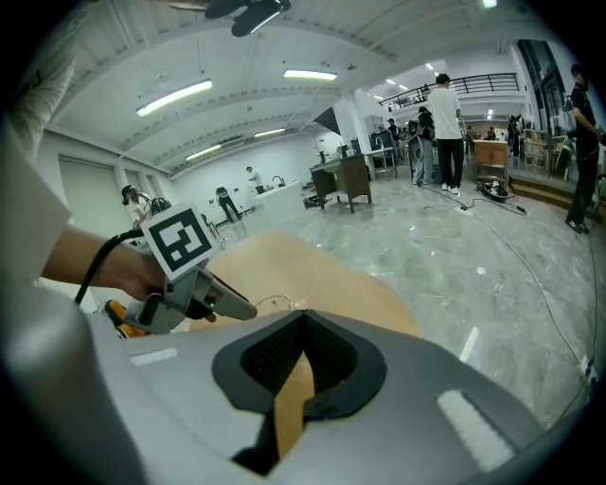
1. At what distance from the camera does the spot at pixel (x=311, y=258) appear?
0.46 meters
2. At what distance from the camera does the spot at pixel (x=190, y=131) appear?
2.41 meters
3. At what distance from the camera does the spot at pixel (x=363, y=289) appear?
0.29 meters
4. At what distance from the camera does the cup at (x=273, y=303) appear?
0.33 meters
5. At what distance from the camera does the spot at pixel (x=371, y=163) appear?
3.23 meters
6. At what distance from the camera does the spot at pixel (x=434, y=193) appear?
1.58 meters
7. Compute the depth of the spot at pixel (x=192, y=155) in camera coordinates.
3.26 meters
